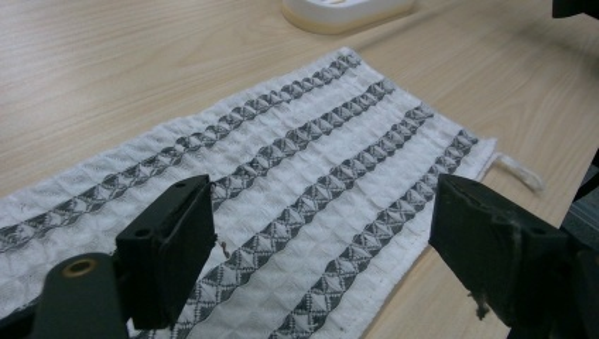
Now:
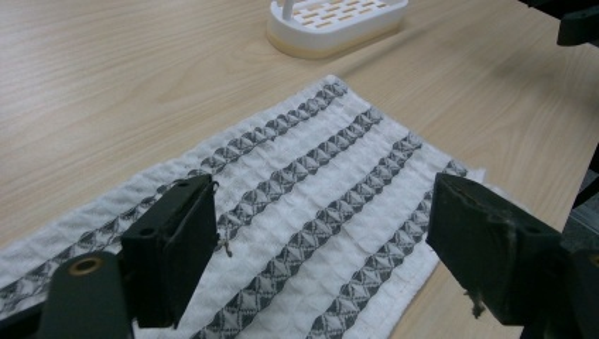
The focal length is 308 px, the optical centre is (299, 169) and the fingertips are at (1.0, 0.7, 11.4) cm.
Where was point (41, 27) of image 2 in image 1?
out of view
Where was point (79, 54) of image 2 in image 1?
[94, 22]
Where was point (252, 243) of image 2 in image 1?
[267, 193]
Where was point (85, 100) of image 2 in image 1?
[103, 63]
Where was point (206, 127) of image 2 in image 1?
[225, 89]
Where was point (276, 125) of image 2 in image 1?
[291, 89]
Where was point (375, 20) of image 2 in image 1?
[388, 0]
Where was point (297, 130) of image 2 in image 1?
[312, 95]
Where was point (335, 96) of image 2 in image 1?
[349, 67]
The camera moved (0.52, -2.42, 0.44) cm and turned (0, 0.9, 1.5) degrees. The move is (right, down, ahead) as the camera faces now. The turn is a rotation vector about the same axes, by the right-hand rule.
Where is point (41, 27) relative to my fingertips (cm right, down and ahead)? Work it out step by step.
Same point in image 1: out of view, so can't triangulate
Depth ≈ 23.1 cm
Right of the camera ≈ -19.6 cm
Down from the camera ≈ -10.8 cm
From the fingertips = (right, down, depth) - fingertips = (-19.6, -10.8, 23.1) - (1.0, 0.7, 11.4) = (-20.6, -11.5, 11.7) cm
Would the fingertips close on that exact spot? no
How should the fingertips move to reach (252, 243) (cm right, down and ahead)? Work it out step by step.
Same point in image 1: (267, 193)
Lens distortion: small
Corrected for the turn = (267, 193) rotated by (0, -0.9, -1.5) degrees = (263, 194)
Parallax in y = 194 - 243 = -49 px
Pixels from centre = 194 - 169 = 25 px
Depth = (focal length · move down - pixels from centre · move ahead) / parallax = (308 · (-2.42) - 25 · 0.44) / (-49) = (-745.36 - 11) / (-49) = -756.36 / (-49) = 15.4 cm
Right of the camera = (x - centre x) · depth / focal length = (252 - 299) · 15.4 / 308 = -2.4 cm
Down from the camera = (y - centre y) · depth / focal length = (243 - 169) · 15.4 / 308 = 3.7 cm
From the fingertips = (right, down, depth) - fingertips = (-2.4, 3.7, 15.4) - (1.0, 0.7, 11.4) = (-3.4, 3.0, 4.0) cm
Would the fingertips close on that exact spot? no
